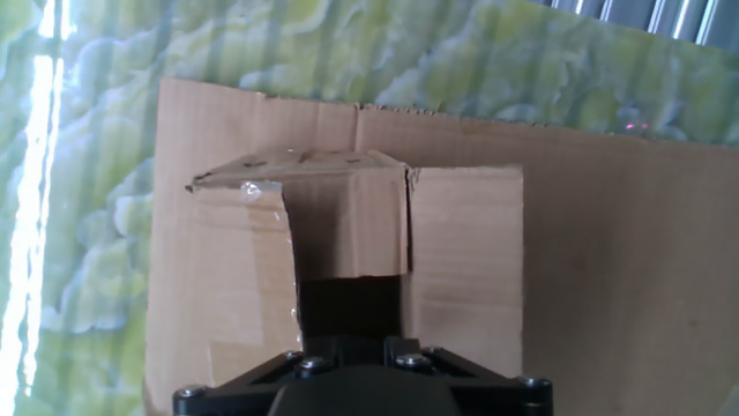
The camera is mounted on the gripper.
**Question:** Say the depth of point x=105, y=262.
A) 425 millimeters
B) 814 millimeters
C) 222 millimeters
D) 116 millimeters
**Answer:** A

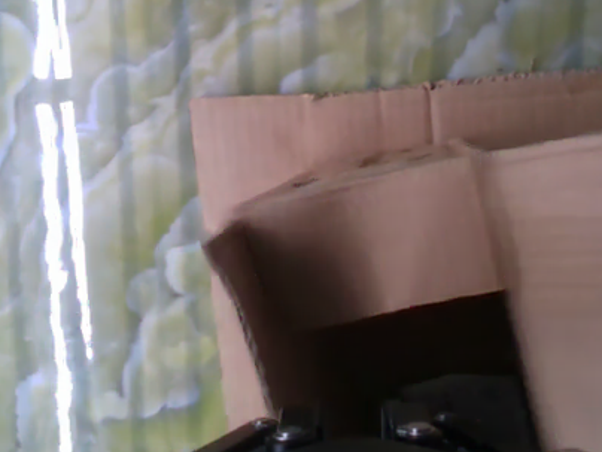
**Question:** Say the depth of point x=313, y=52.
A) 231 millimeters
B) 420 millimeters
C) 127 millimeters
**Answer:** B

